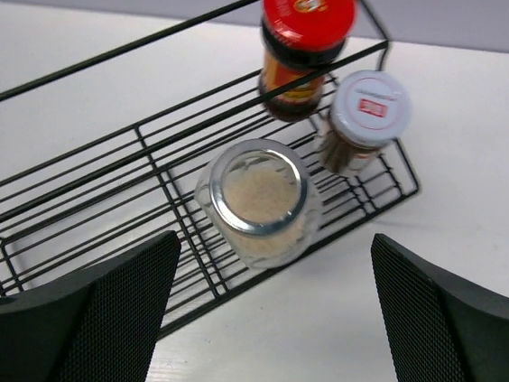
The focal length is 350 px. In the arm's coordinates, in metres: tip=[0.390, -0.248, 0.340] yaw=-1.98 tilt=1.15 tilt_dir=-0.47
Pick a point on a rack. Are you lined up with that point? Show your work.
Rack: at (137, 172)
Where the gripper would land if lowered straight down: (258, 263)
Offset right in the picture ≈ -0.158 m
Offset up in the picture ≈ 0.131 m
Picture right, in the arm's axes = (cos(yaw), sin(yaw)) = (cos(-1.98), sin(-1.98)) = (-0.398, -0.917)
Picture up, in the arm's axes = (-sin(yaw), cos(yaw)) = (0.917, -0.398)
Move = offset right × picture right + offset up × picture up = -0.158 × (-0.398, -0.917) + 0.131 × (0.917, -0.398) = (0.183, 0.093) m
New position = tip + move = (0.390, -0.248) + (0.183, 0.093) = (0.573, -0.155) m
Distance to move = √(0.183² + 0.093²) = 0.205 m
Lined up (within 0.02 m)? 0.205 ≥ 0.02, so no
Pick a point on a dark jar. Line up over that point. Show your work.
Dark jar: at (367, 115)
Where the gripper would land if lowered straight down: (258, 263)
Offset right in the picture ≈ 0.077 m
Offset up in the picture ≈ 0.111 m
Picture right, in the arm's axes = (cos(yaw), sin(yaw)) = (cos(-1.98), sin(-1.98)) = (-0.398, -0.917)
Picture up, in the arm's axes = (-sin(yaw), cos(yaw)) = (0.917, -0.398)
Move = offset right × picture right + offset up × picture up = 0.077 × (-0.398, -0.917) + 0.111 × (0.917, -0.398) = (0.071, -0.115) m
New position = tip + move = (0.390, -0.248) + (0.071, -0.115) = (0.461, -0.363) m
Distance to move = √(0.071² + (-0.115)²) = 0.135 m
Lined up to begin with (within 0.02 m)? 0.135 ≥ 0.02, so no
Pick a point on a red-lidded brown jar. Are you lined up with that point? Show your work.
Red-lidded brown jar: at (308, 13)
Where the gripper would land if lowered straight down: (258, 263)
Offset right in the picture ≈ 0.023 m
Offset up in the picture ≈ 0.160 m
Picture right, in the arm's axes = (cos(yaw), sin(yaw)) = (cos(-1.98), sin(-1.98)) = (-0.398, -0.917)
Picture up, in the arm's axes = (-sin(yaw), cos(yaw)) = (0.917, -0.398)
Move = offset right × picture right + offset up × picture up = 0.023 × (-0.398, -0.917) + 0.160 × (0.917, -0.398) = (0.138, -0.085) m
New position = tip + move = (0.390, -0.248) + (0.138, -0.085) = (0.528, -0.333) m
Distance to move = √(0.138² + (-0.085)²) = 0.162 m
Lined up (within 0.02 m)? 0.162 ≥ 0.02, so no
